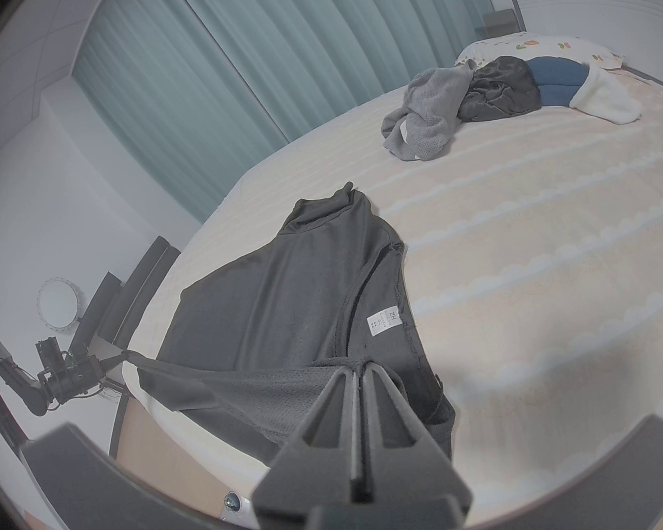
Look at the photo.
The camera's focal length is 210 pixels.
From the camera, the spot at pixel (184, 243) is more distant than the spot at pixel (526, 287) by two hundred eight centimetres.
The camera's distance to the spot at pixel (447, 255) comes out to nineteen centimetres.
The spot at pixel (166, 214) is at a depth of two hundred six centimetres.
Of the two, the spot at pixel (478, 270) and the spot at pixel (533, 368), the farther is the spot at pixel (478, 270).
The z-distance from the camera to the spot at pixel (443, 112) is twenty-eight centimetres.
